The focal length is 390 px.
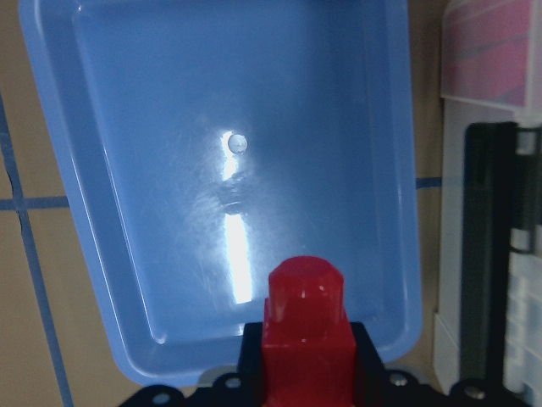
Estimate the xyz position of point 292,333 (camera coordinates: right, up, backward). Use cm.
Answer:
(0.6, -4.1, -12.5)

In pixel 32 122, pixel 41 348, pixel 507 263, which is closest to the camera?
pixel 507 263

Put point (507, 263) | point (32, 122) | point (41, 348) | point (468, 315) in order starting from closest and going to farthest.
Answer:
point (507, 263) → point (468, 315) → point (32, 122) → point (41, 348)

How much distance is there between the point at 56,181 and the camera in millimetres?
292

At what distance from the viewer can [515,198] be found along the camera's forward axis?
182 millimetres

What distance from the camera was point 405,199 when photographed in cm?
26.3

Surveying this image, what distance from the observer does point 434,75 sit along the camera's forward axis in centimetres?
27.5

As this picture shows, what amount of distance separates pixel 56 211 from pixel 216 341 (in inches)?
6.29

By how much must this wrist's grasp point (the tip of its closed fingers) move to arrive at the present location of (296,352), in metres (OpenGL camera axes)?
(-0.005, 0.012, 0.039)

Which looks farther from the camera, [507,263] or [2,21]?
[2,21]

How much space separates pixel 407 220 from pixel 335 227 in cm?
5.3

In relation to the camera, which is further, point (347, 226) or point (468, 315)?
point (347, 226)

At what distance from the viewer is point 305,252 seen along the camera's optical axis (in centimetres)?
30.3

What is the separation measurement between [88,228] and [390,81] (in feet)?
0.723

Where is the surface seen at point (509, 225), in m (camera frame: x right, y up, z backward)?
(0.113, -0.010, -0.187)

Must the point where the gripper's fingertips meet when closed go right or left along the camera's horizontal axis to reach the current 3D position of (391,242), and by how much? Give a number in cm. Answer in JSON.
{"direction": "right", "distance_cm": 7.3}

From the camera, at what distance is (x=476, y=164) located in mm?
200

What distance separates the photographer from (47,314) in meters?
0.322

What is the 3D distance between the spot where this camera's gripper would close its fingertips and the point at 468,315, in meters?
0.132

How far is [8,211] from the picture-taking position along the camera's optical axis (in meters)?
0.297

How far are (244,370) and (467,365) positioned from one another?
19.6 centimetres

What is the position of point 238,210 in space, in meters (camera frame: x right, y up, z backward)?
(-0.026, -0.004, -0.294)

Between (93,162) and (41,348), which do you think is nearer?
(93,162)

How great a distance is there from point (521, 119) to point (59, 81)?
26.0 centimetres

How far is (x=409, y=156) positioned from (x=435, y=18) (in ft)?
0.320

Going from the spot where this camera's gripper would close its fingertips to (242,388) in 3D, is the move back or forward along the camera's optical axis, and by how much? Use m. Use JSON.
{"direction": "back", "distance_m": 0.051}

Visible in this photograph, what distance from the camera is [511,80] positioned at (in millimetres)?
187
